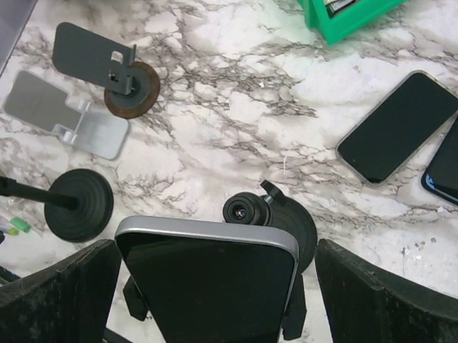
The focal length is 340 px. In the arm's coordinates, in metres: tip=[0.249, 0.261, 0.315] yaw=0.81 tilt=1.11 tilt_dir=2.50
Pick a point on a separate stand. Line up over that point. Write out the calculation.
Separate stand: at (84, 56)
Where the gripper would land: (214, 249)
Offset right in the picture ~ -0.223 m
Offset up in the picture ~ 0.269 m
Picture right, in the arm's axes = (cos(yaw), sin(yaw)) = (cos(0.81), sin(0.81)) = (0.689, 0.724)
Picture up, in the arm's axes = (-sin(yaw), cos(yaw)) = (-0.724, 0.689)
Move = offset right * picture right + offset up * picture up = -0.223 * (0.689, 0.724) + 0.269 * (-0.724, 0.689) = (-0.348, 0.024) m
Target = tip + move = (0.249, 0.261) + (-0.348, 0.024) = (-0.099, 0.285) m
Distance to move = sqrt((-0.348)**2 + 0.024**2) = 0.349 m
Already lined up (within 0.02 m)? 0.349 >= 0.02, so no
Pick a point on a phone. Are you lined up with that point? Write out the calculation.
Phone: at (420, 105)
Where the gripper would land: (214, 249)
Offset right in the picture ~ 0.182 m
Offset up in the picture ~ 0.194 m
Picture right, in the arm's axes = (cos(yaw), sin(yaw)) = (cos(0.81), sin(0.81)) = (0.689, 0.724)
Picture up, in the arm's axes = (-sin(yaw), cos(yaw)) = (-0.724, 0.689)
Move = offset right * picture right + offset up * picture up = 0.182 * (0.689, 0.724) + 0.194 * (-0.724, 0.689) = (-0.015, 0.265) m
Target = tip + move = (0.249, 0.261) + (-0.015, 0.265) = (0.234, 0.526) m
Distance to move = sqrt((-0.015)**2 + 0.265**2) = 0.265 m
Lined up (within 0.02 m)? 0.265 >= 0.02, so no
